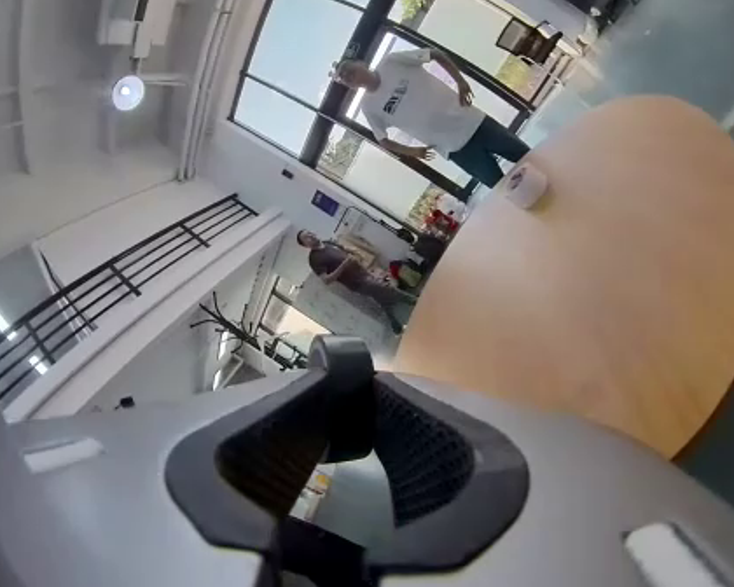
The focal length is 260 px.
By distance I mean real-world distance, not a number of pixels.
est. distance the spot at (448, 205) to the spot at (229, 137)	4.01 m
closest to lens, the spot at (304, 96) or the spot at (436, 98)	the spot at (436, 98)
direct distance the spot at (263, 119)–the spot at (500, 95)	3.95 m
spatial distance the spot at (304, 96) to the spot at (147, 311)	3.90 m
